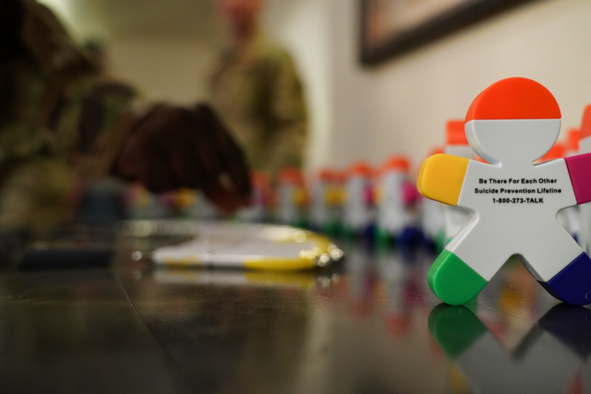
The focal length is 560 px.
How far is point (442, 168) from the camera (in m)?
0.234
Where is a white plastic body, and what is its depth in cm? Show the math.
Pixel: (519, 213)
Edges: (513, 121), (537, 279)
Span in pixels = √((537 − 513)² + (279 − 121)²) = 160 px
Physical span ≈ 6.8 cm
Distance from the camera = focal length × physical span ÷ span in pixels = 560 × 6.8 ÷ 160 = 23.8 cm
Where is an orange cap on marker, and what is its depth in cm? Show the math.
Pixel: (513, 101)
Edges: (469, 106), (555, 100)
Span in pixels = √((555 − 469)² + (106 − 100)²) = 86 px
Physical span ≈ 3.6 cm
Distance from the camera = focal length × physical span ÷ span in pixels = 560 × 3.6 ÷ 86 = 23.4 cm
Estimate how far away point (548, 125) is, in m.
0.233
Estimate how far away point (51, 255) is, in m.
0.316
